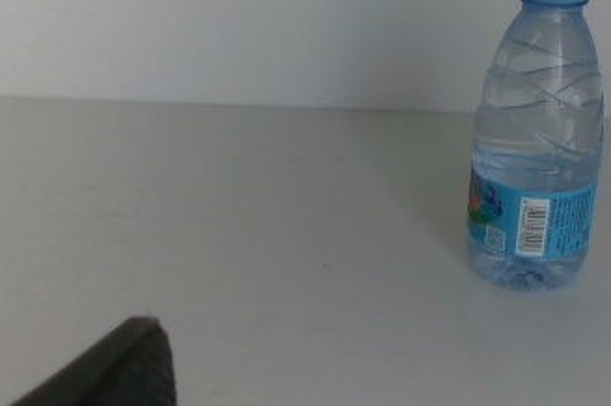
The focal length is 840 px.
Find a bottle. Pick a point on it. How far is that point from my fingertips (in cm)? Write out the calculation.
Where the fingertips would meet: pixel (436, 373), depth: about 11.9 cm
Bottle: pixel (541, 114), depth: about 40.4 cm
Forward = object depth - fingertip depth = 40.4 - 11.9 = 28.5 cm
Right of the fingertips: about 6.6 cm
Down from the fingertips: about -4.8 cm
Total distance = sqrt(forward^2 + right^2 + down^2) = sqrt(28.5^2 + 6.6^2 + (-4.8)^2) = 29.6 cm
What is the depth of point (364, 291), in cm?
44.7
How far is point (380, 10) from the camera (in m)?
0.625
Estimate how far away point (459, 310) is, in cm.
43.5
